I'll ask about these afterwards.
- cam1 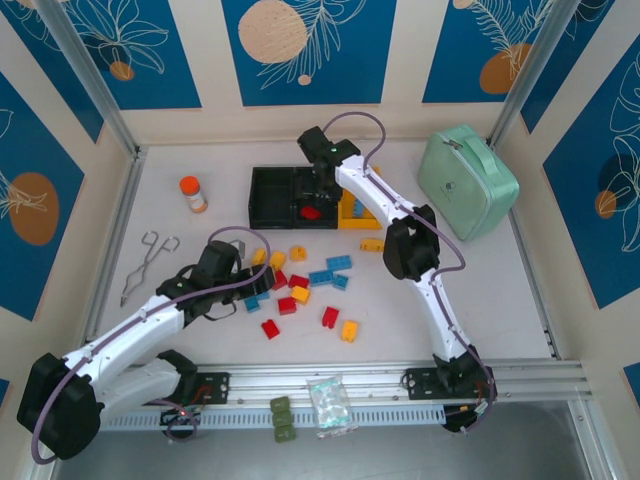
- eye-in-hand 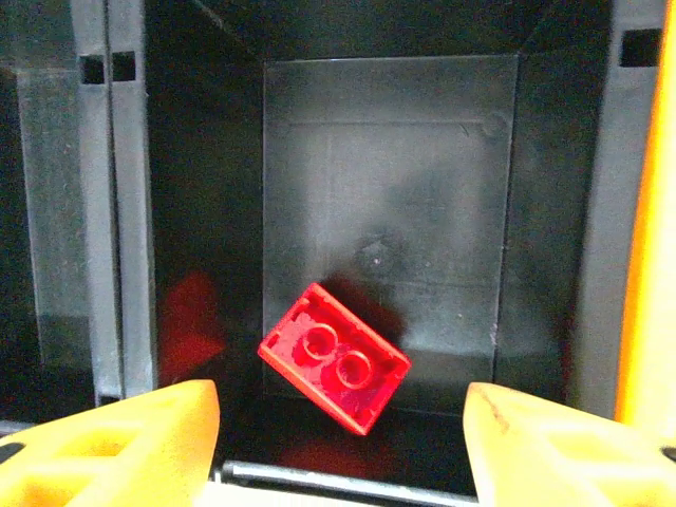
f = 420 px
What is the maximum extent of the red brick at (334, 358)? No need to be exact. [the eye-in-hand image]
50 mm
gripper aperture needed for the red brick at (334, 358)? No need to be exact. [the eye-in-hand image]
35 mm
